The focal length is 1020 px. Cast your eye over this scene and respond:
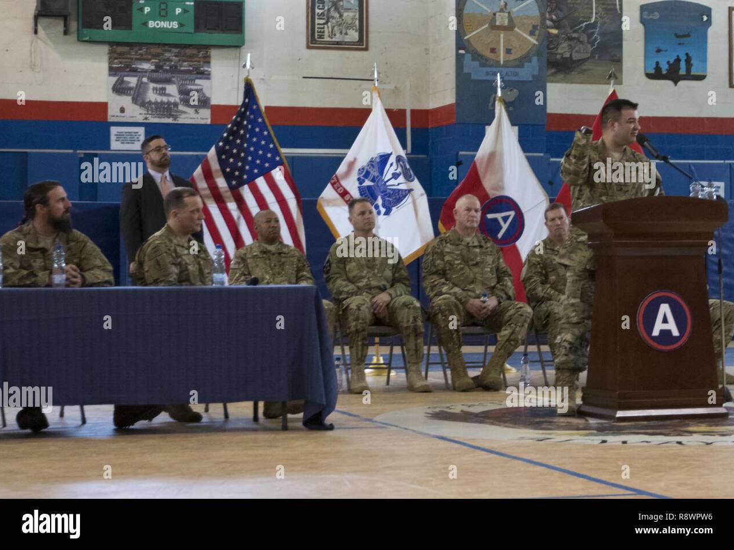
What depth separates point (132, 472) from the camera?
12.0 feet

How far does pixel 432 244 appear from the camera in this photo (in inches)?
289

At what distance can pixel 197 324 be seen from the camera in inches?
190

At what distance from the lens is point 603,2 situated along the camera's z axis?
14.5 metres

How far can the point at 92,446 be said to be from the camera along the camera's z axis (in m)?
4.43

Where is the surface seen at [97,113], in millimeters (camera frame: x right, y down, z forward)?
(-3440, -2069, 12993)

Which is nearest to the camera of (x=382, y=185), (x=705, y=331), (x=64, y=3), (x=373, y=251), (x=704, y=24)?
(x=705, y=331)

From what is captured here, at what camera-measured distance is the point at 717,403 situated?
4.96 meters

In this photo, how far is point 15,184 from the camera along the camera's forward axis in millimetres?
12767

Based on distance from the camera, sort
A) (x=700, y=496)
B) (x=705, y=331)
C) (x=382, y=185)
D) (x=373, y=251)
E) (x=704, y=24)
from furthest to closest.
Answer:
1. (x=704, y=24)
2. (x=382, y=185)
3. (x=373, y=251)
4. (x=705, y=331)
5. (x=700, y=496)

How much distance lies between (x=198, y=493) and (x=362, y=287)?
4.06 meters

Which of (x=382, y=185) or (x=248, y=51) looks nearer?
(x=382, y=185)

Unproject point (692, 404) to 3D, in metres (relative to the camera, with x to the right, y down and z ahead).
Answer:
(1.56, 0.62, 4.89)

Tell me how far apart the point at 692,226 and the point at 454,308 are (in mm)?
2412

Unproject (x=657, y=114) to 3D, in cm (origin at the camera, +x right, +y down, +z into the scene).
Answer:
(419, -232, 1471)

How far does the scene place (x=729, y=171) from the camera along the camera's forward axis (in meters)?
14.6

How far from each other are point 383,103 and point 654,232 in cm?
908

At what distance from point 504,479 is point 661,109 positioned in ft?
40.5

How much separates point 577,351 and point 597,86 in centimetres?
992

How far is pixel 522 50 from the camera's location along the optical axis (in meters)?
12.5

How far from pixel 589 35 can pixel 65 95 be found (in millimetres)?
7213

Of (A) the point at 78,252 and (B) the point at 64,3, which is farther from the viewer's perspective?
(B) the point at 64,3

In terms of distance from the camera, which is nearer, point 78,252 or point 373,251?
point 78,252
